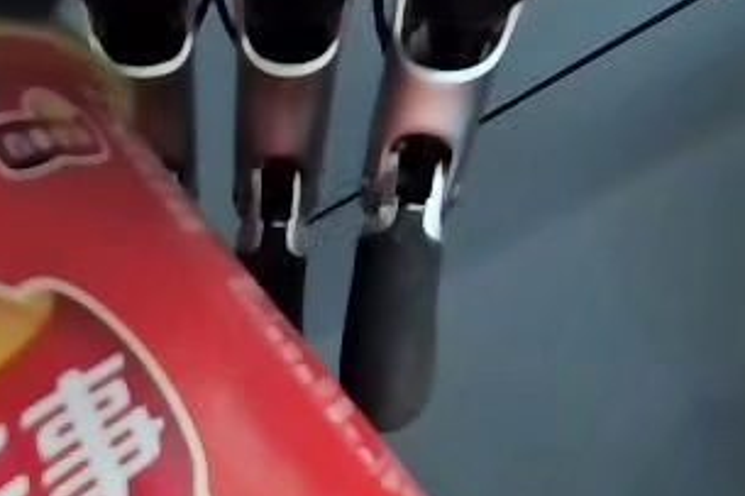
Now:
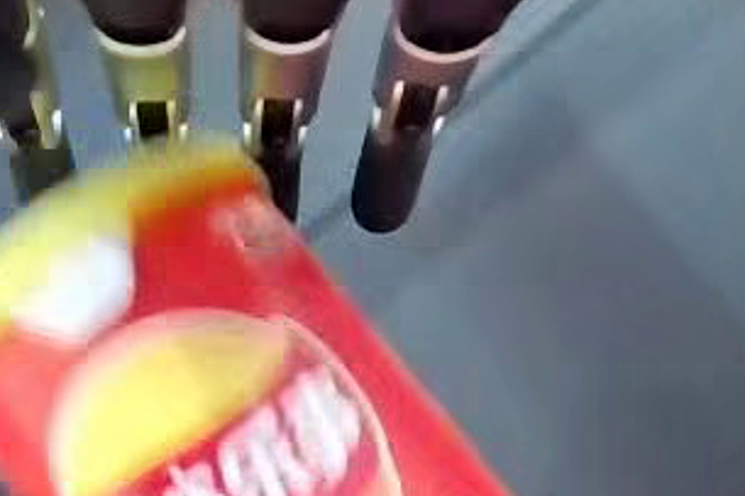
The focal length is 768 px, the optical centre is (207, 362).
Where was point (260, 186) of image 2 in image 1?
moved
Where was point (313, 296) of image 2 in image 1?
moved
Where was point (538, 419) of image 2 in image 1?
[680, 386]
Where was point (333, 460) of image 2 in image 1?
moved
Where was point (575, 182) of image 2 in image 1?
out of view
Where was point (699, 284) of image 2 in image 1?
out of view
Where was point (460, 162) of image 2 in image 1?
[680, 73]
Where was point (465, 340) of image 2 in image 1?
[624, 285]
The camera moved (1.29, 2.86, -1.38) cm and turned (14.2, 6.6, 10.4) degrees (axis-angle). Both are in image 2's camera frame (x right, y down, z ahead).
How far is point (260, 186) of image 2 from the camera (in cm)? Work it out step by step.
In image 1: it moved, so can't triangulate
Estimated depth ≈ 11.9 cm
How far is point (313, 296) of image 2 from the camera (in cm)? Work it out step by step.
In image 1: it moved, so can't triangulate
Estimated depth ≈ 11.1 cm
